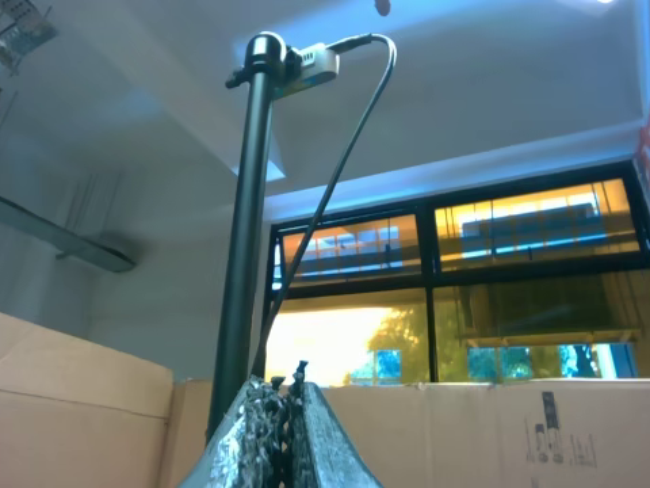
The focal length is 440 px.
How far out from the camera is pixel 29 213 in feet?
9.973

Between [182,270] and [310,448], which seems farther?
[182,270]

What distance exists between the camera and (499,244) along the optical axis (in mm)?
2759

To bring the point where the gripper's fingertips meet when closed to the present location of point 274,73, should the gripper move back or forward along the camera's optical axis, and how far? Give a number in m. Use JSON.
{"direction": "forward", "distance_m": 0.236}

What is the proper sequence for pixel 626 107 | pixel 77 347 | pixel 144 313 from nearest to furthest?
1. pixel 77 347
2. pixel 626 107
3. pixel 144 313

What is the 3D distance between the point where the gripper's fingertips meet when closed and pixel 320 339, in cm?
296.4

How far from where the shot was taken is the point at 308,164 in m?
2.918

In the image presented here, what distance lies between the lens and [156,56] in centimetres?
195.4

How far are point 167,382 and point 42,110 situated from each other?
2.622 metres

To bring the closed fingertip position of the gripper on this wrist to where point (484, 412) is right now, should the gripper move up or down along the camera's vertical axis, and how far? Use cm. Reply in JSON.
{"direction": "down", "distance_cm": 29.6}

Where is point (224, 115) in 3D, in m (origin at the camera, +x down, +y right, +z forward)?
(-0.689, -0.547, 2.324)

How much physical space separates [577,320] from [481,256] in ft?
1.988

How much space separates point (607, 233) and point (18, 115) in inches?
153.50

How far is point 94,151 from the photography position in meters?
3.403

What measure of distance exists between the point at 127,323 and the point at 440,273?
255.0 centimetres

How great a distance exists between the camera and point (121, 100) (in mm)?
2854

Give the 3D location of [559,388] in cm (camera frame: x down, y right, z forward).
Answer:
(26.7, 43.2, 84.6)

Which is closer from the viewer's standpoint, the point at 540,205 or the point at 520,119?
the point at 520,119

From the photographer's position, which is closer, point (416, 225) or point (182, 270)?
point (416, 225)

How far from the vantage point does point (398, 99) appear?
8.997ft

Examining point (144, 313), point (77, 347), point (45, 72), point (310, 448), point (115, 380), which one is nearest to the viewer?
point (310, 448)

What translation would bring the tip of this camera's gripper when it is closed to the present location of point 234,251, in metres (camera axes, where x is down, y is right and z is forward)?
(-0.030, -0.047, 0.170)

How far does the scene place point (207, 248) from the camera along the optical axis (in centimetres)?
351.7

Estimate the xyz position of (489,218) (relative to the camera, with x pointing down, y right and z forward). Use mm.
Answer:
(-158, 1020, 2835)

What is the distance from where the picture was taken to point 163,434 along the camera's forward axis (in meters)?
1.230

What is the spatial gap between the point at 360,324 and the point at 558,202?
55.06 inches

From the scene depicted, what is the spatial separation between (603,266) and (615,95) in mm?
882
